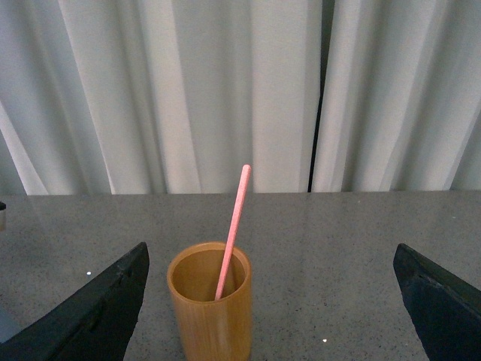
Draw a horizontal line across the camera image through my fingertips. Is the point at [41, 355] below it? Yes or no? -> Yes.
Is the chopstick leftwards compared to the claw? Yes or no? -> yes
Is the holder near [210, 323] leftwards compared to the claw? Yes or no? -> yes
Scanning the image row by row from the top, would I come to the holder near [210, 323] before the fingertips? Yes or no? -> No.
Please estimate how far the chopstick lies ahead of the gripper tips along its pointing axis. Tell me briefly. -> Still 171 mm.
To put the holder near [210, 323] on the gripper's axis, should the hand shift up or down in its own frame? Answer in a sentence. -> You'd move down.
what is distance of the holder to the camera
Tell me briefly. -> 274 mm from the camera.
